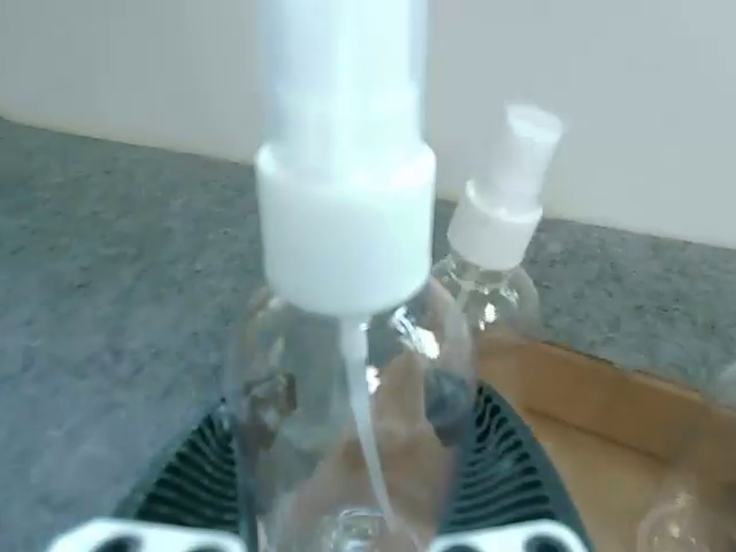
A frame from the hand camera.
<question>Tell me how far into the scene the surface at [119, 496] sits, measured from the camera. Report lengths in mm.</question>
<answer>215 millimetres</answer>
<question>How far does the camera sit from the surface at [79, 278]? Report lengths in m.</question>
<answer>0.322 metres</answer>
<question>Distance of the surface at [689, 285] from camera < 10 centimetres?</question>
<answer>no</answer>
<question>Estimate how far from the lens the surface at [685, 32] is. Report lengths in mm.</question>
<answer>255 millimetres</answer>
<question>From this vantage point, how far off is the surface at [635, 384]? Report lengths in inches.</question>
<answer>7.7 inches</answer>
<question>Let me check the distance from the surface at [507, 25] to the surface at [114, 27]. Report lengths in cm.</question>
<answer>29.1 centimetres</answer>
